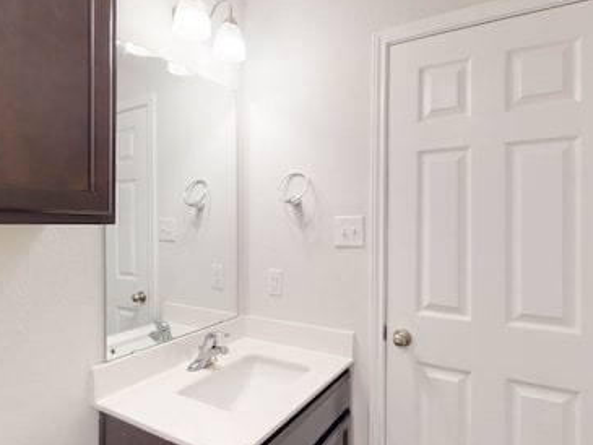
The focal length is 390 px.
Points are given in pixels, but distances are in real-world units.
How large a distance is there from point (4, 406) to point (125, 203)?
0.64 m

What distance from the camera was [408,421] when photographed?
1457 millimetres

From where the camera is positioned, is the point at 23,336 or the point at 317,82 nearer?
the point at 23,336

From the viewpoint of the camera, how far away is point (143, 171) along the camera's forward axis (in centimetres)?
133

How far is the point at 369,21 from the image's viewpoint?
1.52 m

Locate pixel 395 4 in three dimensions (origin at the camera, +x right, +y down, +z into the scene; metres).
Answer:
(0.37, -0.82, 1.48)

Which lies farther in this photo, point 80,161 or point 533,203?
point 533,203

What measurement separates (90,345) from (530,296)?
4.48 feet

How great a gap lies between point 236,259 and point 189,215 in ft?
1.11

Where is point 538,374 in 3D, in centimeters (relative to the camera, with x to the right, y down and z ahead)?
(75, 48, 126)

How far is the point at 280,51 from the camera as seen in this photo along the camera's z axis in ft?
5.58

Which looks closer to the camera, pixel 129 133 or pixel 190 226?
pixel 129 133

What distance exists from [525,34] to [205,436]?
1517 millimetres

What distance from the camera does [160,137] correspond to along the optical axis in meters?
1.39

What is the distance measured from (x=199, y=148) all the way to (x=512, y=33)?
1170 millimetres

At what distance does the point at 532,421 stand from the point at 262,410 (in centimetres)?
86

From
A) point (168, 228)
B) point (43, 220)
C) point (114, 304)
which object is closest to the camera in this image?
point (43, 220)

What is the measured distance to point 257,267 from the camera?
1.77 meters

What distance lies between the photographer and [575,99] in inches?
48.1

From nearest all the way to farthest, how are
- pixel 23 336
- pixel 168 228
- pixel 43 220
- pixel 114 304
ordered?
pixel 43 220 < pixel 23 336 < pixel 114 304 < pixel 168 228

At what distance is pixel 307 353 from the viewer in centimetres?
161

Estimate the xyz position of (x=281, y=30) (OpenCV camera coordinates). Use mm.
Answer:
(-71, -844, 1703)

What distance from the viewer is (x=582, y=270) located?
1220 millimetres
